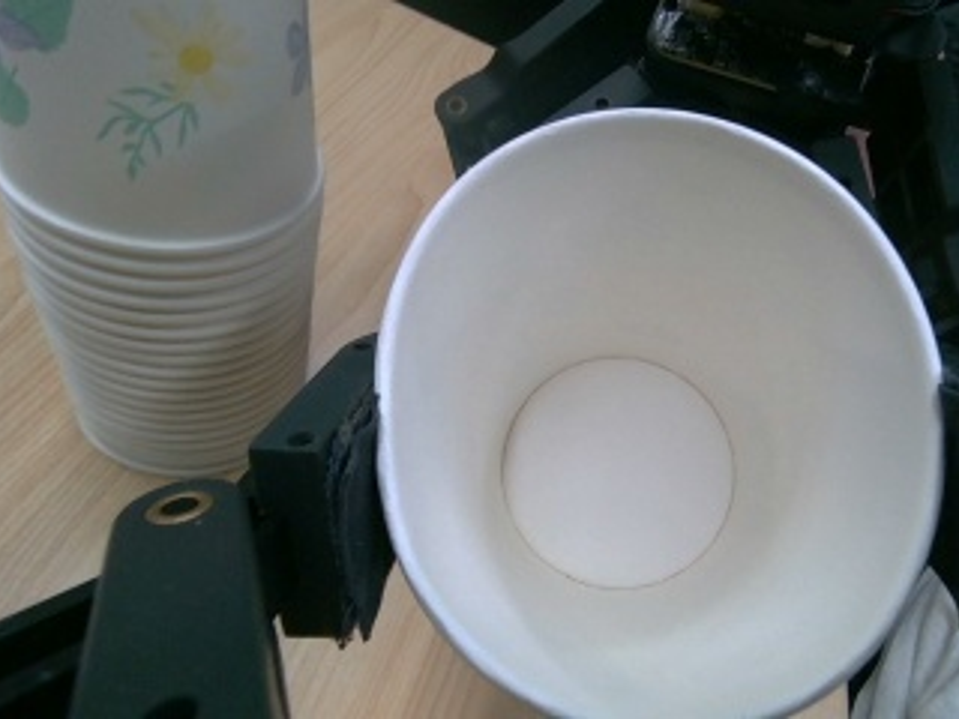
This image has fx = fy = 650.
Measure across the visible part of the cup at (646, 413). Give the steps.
Physical span: about 7.0 cm
Edges: (382, 413), (939, 413)
Span in pixels = 939 - 382 = 557 px
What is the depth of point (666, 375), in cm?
13.5
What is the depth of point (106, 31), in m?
0.11
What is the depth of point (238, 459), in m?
0.21
